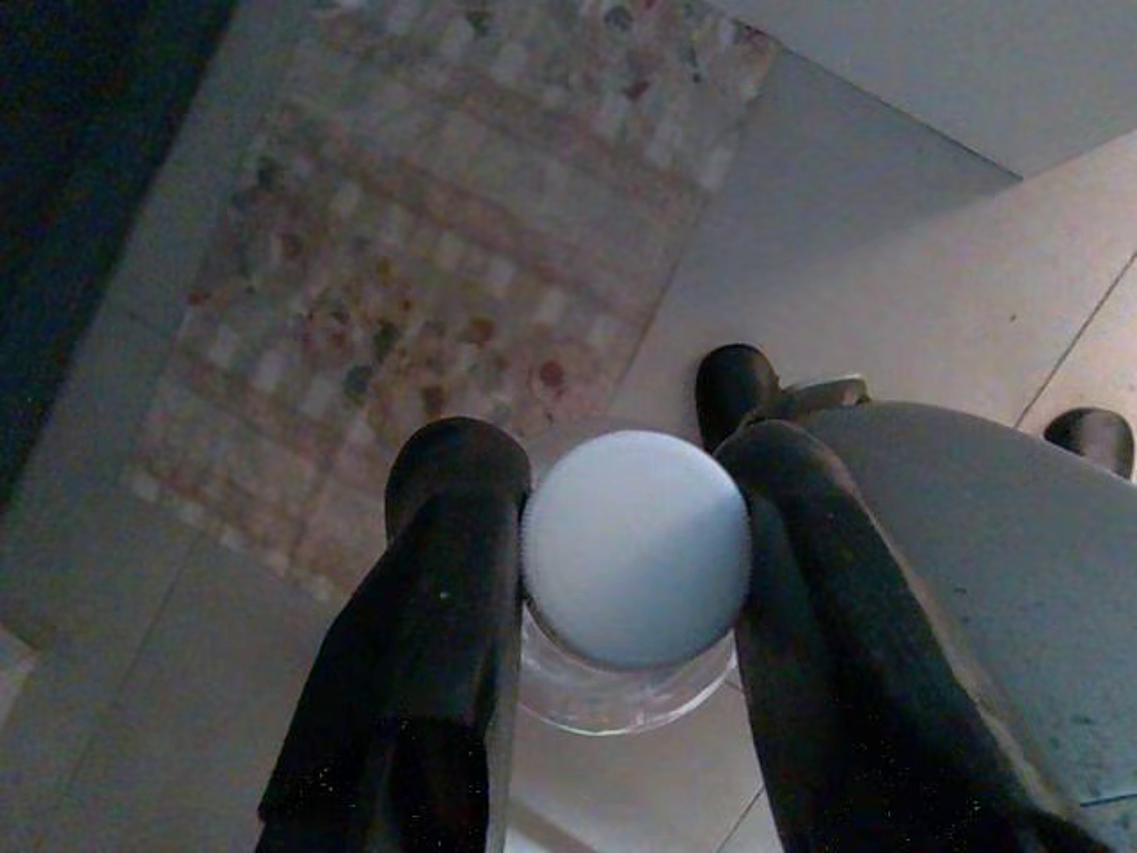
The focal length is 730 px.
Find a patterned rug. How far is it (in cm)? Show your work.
Position in the image: (480, 178)
Edge pixels: (243, 172), (630, 358)
Span in pixels = √((630 − 243)² + (358 − 172)²) = 429 px
Real span ≈ 38.9 cm
Distance = focal length × real span / span in pixels = 730 × 38.9 / 429 = 66.2 cm
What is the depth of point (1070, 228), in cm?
57.6
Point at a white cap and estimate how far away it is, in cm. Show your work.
Position in the image: (636, 532)
Edge pixels: (636, 432), (636, 667)
Span in pixels = 667 − 432 = 235 px
Real span ≈ 2.6 cm
Distance = focal length × real span / span in pixels = 730 × 2.6 / 235 = 8.1 cm
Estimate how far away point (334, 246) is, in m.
0.65
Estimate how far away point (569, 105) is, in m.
0.61
